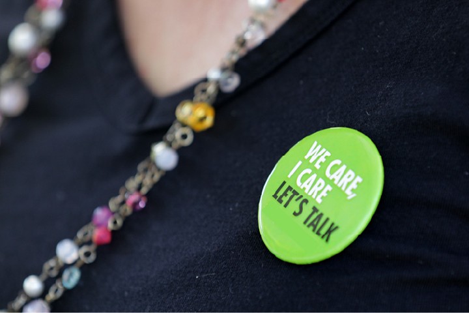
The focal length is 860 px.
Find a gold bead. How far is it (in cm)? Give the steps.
Pixel: (195, 115)
Edges: (176, 109), (213, 120)
Size in the image = √((213 − 176)² + (120 − 109)²) = 39 px
Physical size ≈ 1.0 cm
Depth = focal length × physical size ÷ size in the image = 860 × 1.0 ÷ 39 = 22.1 cm
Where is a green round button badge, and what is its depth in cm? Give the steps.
Pixel: (321, 195)
Edges: (275, 255), (365, 136)
Size in the image = √((365 − 275)² + (255 − 136)²) = 149 px
Physical size ≈ 3.5 cm
Depth = focal length × physical size ÷ size in the image = 860 × 3.5 ÷ 149 = 20.2 cm
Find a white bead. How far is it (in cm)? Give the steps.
Pixel: (23, 40)
Edges: (16, 55), (30, 24)
Size in the image = √((30 − 16)² + (55 − 24)²) = 34 px
Physical size ≈ 1.1 cm
Depth = focal length × physical size ÷ size in the image = 860 × 1.1 ÷ 34 = 27.8 cm
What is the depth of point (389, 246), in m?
0.195
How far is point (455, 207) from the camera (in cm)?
19.4
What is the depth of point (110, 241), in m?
0.233
